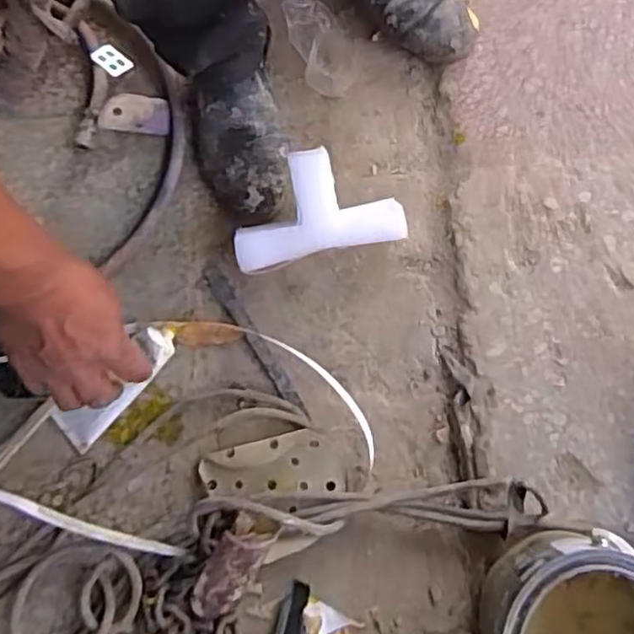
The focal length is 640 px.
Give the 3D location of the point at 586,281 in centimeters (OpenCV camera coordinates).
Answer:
(29.8, -3.9, 67.2)

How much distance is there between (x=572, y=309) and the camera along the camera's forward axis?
2.190 feet

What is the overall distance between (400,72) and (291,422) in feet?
1.44

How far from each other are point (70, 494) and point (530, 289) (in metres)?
0.51

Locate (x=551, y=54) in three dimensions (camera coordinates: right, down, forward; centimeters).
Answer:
(29.7, -33.4, 74.3)

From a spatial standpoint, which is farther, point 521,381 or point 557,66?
point 557,66

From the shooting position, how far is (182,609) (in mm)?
662

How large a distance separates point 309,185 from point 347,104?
170 mm

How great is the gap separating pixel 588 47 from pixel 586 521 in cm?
56.0

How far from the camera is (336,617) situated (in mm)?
654

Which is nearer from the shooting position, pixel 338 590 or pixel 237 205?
pixel 338 590

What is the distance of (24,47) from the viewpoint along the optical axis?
0.71m

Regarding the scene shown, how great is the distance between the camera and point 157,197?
2.519 ft

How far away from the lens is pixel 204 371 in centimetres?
72.7

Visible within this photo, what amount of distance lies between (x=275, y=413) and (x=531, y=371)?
272mm

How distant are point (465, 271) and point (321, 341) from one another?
17.5 cm

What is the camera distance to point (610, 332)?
0.66 meters

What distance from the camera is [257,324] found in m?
0.73

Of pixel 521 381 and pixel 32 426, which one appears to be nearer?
pixel 521 381

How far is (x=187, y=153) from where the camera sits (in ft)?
2.56

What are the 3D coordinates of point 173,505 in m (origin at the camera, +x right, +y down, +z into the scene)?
(-0.133, 0.179, 0.698)
